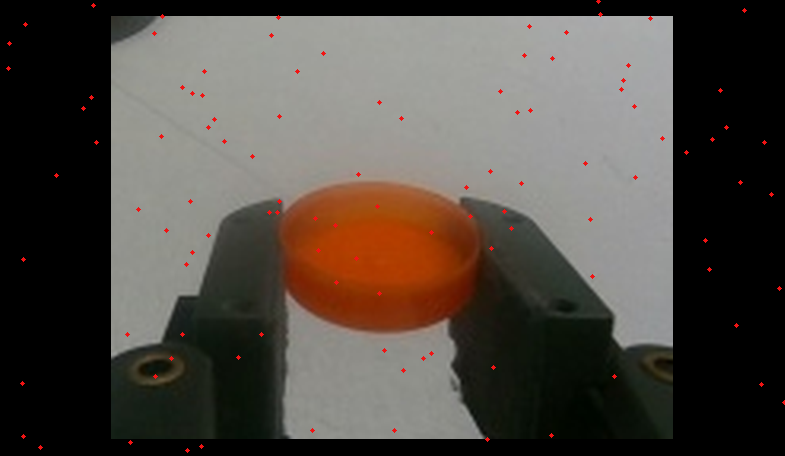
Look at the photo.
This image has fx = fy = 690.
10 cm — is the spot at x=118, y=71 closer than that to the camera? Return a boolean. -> false
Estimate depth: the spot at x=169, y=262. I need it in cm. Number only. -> 18.0
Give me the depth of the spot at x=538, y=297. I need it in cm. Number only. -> 7.5
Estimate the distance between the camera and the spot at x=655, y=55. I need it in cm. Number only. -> 28.6
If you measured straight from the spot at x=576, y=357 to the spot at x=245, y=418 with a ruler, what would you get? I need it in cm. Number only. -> 3.4
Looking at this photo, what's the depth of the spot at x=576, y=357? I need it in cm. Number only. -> 7.4
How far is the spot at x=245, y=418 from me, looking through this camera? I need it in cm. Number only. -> 6.9
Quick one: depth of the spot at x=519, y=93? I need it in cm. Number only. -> 25.6
